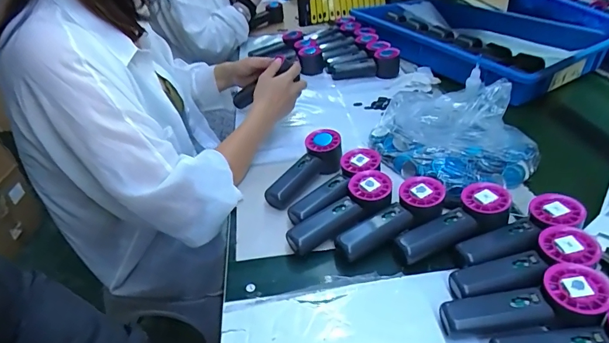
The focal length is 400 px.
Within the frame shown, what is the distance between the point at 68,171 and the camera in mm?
559

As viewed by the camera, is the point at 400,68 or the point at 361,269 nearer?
the point at 361,269

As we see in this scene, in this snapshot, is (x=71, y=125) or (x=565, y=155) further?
(x=565, y=155)

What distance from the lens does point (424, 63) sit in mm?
986

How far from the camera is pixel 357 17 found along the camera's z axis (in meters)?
1.12

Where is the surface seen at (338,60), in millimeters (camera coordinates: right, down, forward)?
(87, -286, 1026)

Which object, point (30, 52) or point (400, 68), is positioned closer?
point (30, 52)

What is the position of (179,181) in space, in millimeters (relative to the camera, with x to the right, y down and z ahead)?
(-175, 14, 554)

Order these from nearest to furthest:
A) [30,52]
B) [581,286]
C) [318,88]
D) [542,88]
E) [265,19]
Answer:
[581,286]
[30,52]
[542,88]
[318,88]
[265,19]

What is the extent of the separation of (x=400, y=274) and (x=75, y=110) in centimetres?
44.5

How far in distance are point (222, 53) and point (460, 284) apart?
980mm

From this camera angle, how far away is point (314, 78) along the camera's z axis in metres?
0.98

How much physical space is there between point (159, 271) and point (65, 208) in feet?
0.62

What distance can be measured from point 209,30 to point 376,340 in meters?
0.94

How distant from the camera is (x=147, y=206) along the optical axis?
550 mm

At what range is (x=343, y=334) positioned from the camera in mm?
422

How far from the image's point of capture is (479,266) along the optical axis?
445 millimetres

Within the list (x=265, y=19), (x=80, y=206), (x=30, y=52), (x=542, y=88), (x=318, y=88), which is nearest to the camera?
(x=30, y=52)

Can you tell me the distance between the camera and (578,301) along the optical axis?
38.0cm

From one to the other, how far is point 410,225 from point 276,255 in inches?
6.88

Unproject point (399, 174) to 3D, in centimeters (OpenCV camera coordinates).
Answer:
(15.3, 0.4, 64.0)

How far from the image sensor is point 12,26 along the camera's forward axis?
503 mm

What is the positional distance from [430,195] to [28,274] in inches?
17.35
